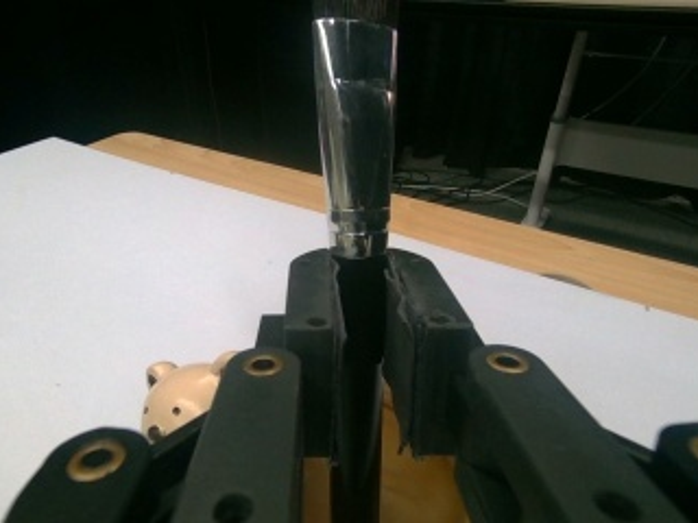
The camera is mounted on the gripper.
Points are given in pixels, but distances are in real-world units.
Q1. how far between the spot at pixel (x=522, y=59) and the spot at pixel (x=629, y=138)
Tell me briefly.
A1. About 58 centimeters.

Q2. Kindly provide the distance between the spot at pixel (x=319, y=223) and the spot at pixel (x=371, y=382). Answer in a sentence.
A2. My estimate is 29 centimeters.

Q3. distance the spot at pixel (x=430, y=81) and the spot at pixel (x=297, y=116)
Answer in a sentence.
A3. My estimate is 72 centimeters.

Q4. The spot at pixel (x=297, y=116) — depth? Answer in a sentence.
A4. It's about 151 centimeters away.

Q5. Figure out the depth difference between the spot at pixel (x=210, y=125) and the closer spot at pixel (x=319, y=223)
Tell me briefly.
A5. About 105 centimeters.

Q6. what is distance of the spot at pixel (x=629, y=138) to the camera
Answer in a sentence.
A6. It's roughly 139 centimeters from the lens.

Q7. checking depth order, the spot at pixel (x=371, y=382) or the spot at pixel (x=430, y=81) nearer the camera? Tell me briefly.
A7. Going with the spot at pixel (x=371, y=382).

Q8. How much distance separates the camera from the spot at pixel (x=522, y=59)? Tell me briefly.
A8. Estimated at 179 centimeters.

